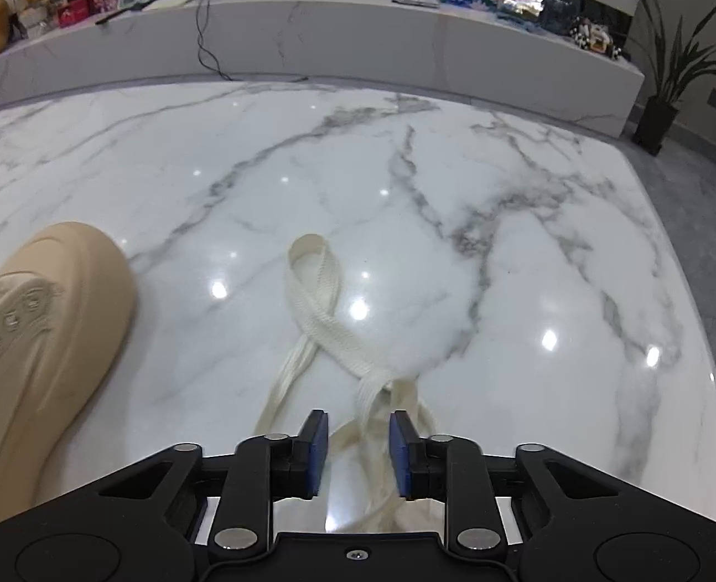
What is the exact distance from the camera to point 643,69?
118.5cm

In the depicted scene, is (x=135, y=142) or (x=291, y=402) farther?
(x=135, y=142)

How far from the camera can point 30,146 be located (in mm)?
377

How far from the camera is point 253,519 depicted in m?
0.061

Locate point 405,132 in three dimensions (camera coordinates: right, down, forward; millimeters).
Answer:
(46, -154, 380)

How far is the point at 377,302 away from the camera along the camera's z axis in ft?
0.822

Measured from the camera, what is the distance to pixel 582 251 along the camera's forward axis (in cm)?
29.5

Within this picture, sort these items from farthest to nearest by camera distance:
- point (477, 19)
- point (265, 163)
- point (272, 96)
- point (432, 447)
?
1. point (477, 19)
2. point (272, 96)
3. point (265, 163)
4. point (432, 447)

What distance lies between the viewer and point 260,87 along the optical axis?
43.6cm

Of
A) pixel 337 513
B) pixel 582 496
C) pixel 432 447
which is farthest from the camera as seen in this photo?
pixel 337 513

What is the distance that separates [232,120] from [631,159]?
4.800 ft

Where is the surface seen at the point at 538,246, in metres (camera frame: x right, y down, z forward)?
(0.136, -0.035, 0.292)

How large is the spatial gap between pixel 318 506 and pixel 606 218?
335 mm

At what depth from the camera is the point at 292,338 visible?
0.760 ft

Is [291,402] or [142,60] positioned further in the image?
[142,60]

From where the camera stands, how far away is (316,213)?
29.8 cm

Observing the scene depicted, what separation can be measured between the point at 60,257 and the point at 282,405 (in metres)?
0.147

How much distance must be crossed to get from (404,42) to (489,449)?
55.39 inches

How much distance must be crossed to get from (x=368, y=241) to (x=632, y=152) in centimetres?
153.7

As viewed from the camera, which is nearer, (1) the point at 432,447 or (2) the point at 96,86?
(1) the point at 432,447

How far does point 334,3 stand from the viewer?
1155mm

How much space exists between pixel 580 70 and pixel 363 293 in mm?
1432

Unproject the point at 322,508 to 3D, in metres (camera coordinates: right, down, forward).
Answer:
(-0.017, 0.100, 0.174)
